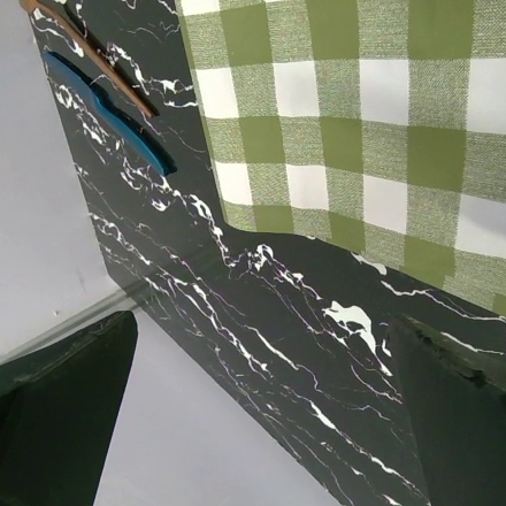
1. How far are the pincers' tips from the fabric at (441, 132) in centimetres? Reply in plain English.
The straight-line distance between the gripper tips and the fabric is 10.4 cm.
